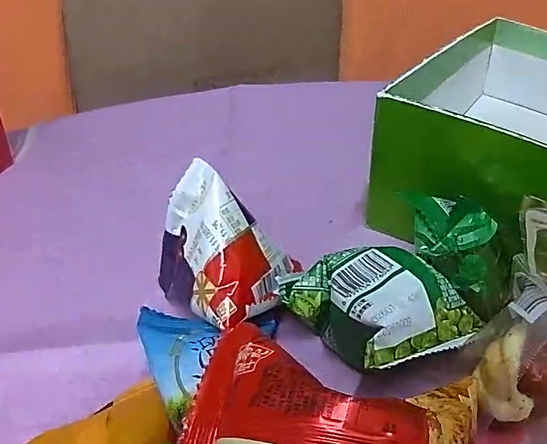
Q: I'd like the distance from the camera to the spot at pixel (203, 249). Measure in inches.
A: 6.6 in from the camera.
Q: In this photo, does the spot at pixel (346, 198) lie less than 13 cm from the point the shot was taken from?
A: no
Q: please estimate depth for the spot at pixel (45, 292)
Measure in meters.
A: Roughly 0.210 m.
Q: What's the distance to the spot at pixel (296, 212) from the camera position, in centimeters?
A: That's 23.8 cm.
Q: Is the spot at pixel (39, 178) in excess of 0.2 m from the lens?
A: yes
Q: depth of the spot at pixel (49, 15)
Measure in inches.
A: Around 24.9 in.
